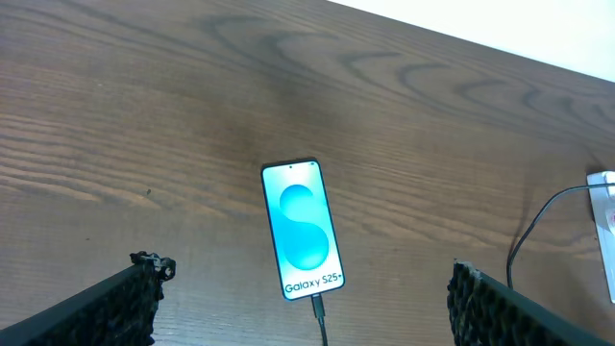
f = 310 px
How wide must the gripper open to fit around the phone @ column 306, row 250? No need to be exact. ~7 centimetres.
